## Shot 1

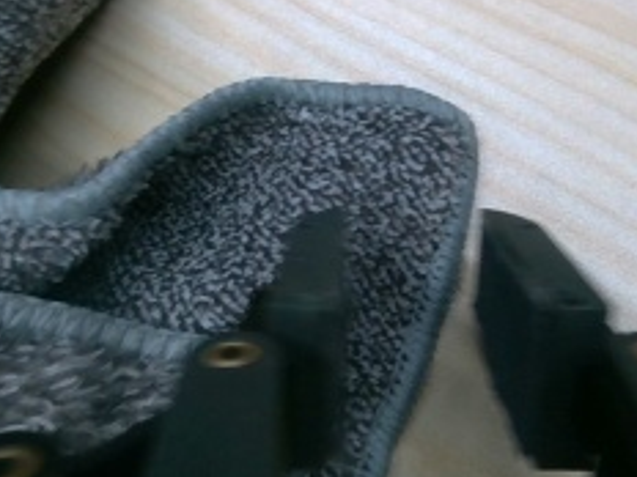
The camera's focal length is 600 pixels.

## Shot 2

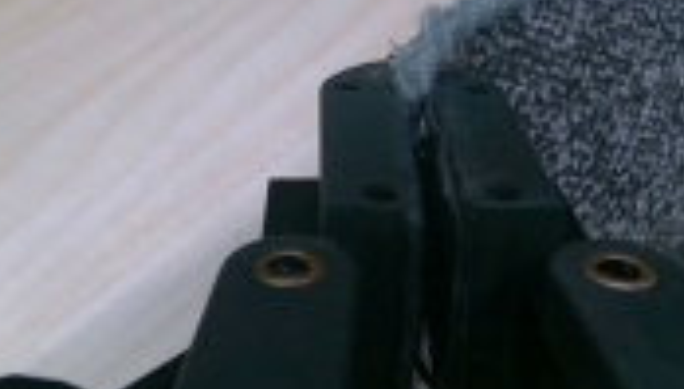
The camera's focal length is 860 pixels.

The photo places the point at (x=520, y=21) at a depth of 4.4 in.
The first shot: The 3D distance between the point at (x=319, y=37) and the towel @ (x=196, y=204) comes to 2.2 in.
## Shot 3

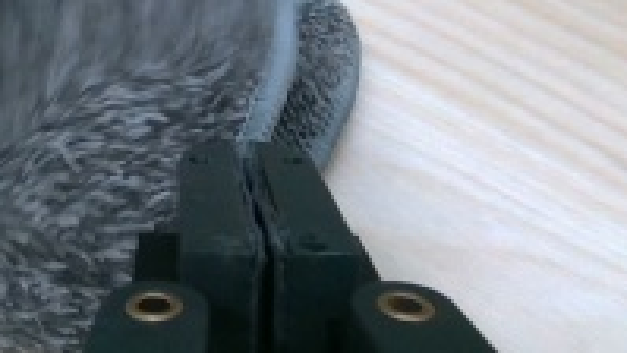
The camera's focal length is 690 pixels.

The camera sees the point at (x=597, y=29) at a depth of 7.9 in.
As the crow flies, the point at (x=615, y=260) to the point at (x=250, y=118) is 3.5 in.
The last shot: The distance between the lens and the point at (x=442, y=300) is 3.0 in.
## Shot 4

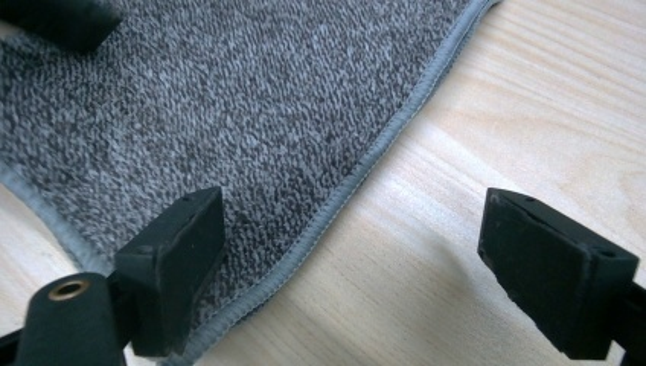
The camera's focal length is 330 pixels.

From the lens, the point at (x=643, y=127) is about 5.1 in away.
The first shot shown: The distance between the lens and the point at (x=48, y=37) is 4.2 in.
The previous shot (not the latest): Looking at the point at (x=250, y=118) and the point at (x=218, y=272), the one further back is the point at (x=250, y=118).
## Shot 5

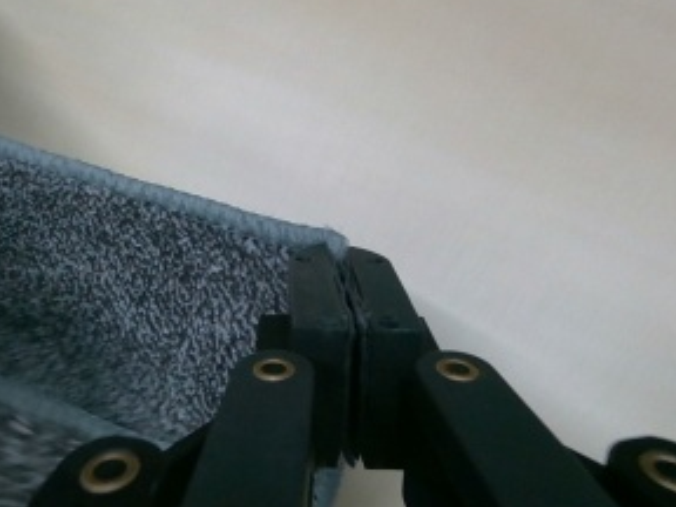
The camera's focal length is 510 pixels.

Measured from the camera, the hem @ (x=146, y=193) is 6.6 in away.
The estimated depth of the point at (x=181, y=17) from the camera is 8.1 in.
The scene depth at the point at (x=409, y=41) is 8.0 in.
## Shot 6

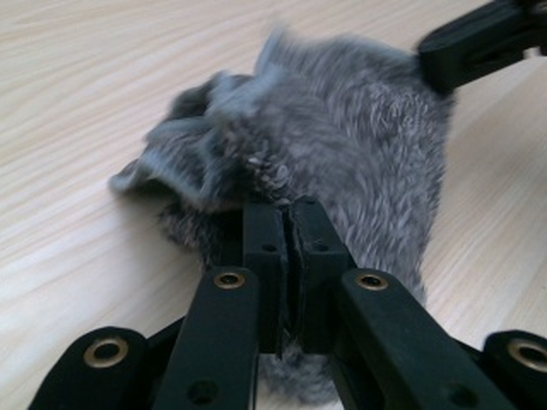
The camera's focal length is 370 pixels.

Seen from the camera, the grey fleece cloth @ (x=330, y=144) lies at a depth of 5.9 in.
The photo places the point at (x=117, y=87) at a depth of 8.7 in.
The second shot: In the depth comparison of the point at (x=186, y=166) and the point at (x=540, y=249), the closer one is the point at (x=540, y=249).
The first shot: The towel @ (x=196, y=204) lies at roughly 4.0 in from the camera.
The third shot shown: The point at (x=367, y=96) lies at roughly 7.3 in from the camera.
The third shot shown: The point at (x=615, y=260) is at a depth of 6.8 in.
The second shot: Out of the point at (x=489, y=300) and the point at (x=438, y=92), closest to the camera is the point at (x=489, y=300).
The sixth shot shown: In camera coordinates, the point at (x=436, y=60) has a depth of 6.8 in.
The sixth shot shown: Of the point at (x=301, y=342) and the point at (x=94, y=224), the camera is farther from the point at (x=94, y=224).
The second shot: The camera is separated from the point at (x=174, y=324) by 8.2 in.
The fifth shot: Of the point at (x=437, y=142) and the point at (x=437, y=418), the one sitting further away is the point at (x=437, y=142).
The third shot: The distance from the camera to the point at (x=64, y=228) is 5.7 in.
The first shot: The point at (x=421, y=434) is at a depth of 4.2 in.
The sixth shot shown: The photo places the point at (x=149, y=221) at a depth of 6.9 in.
